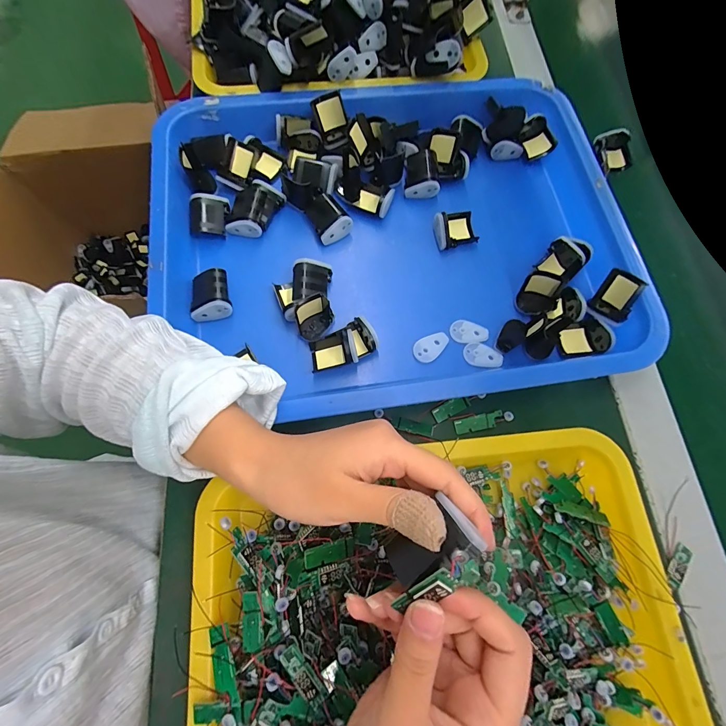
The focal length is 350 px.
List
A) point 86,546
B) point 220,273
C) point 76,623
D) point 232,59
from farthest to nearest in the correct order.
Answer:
1. point 232,59
2. point 220,273
3. point 86,546
4. point 76,623

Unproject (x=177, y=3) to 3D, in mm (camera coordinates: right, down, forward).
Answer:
(-385, -744, 728)

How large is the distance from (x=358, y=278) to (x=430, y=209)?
0.12m

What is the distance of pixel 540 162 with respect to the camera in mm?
391

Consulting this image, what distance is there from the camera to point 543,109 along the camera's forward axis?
1.253 ft

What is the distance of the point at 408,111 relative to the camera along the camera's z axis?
0.38m

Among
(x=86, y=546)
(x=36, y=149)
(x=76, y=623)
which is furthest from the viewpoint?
(x=36, y=149)

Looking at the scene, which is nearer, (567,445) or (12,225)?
(567,445)

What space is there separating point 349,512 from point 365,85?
0.42 m

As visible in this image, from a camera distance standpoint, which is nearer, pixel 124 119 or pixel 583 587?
pixel 583 587

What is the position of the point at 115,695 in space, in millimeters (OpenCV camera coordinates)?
(-152, 205, 216)

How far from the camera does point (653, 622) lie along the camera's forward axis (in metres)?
0.24

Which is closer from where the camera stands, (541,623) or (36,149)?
(541,623)

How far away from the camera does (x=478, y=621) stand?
0.499 feet

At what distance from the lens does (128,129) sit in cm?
78.3

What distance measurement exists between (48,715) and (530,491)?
32.3 centimetres

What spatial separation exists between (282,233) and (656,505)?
1.362 feet

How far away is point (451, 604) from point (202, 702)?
18.1cm

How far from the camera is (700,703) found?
9.00 inches

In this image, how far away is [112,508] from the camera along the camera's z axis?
277 millimetres

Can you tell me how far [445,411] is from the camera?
0.31 meters

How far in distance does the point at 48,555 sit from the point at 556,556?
33.7cm

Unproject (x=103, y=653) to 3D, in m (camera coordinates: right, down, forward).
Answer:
(-0.158, 0.176, 0.213)
